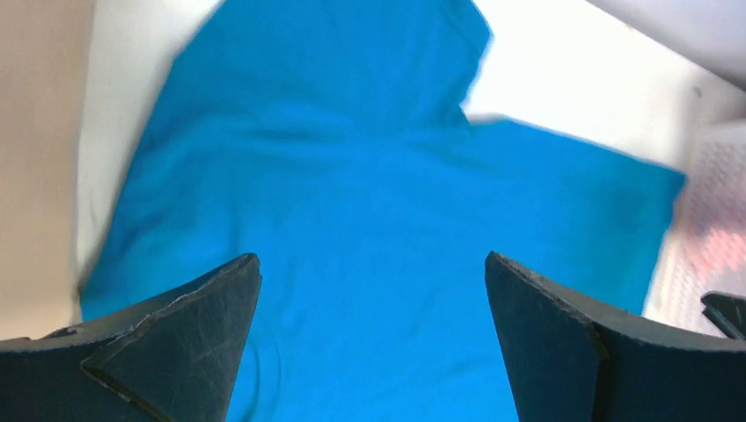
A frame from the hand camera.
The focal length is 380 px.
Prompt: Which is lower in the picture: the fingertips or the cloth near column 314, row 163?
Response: The fingertips.

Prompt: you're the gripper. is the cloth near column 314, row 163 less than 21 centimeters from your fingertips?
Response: Yes.

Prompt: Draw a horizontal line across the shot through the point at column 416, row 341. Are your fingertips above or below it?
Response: Above.

